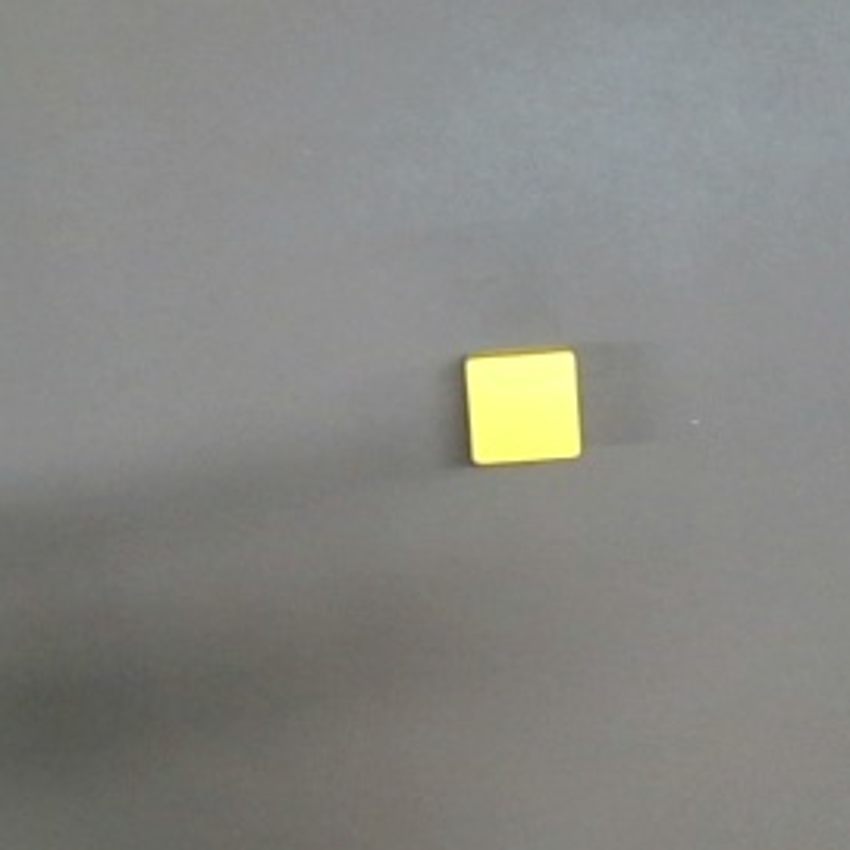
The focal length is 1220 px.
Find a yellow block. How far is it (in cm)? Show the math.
Pixel: (519, 390)
Edge pixels: (467, 411), (580, 402)
Span in the image = sqrt((580 - 467)^2 + (411 - 402)^2) = 113 px
Physical span: about 5.4 cm
Distance from the camera = focal length * physical span / span in the image = 1220 * 5.4 / 113 = 58.3 cm
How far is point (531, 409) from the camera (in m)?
0.58
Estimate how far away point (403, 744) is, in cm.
63.5
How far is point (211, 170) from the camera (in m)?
0.59
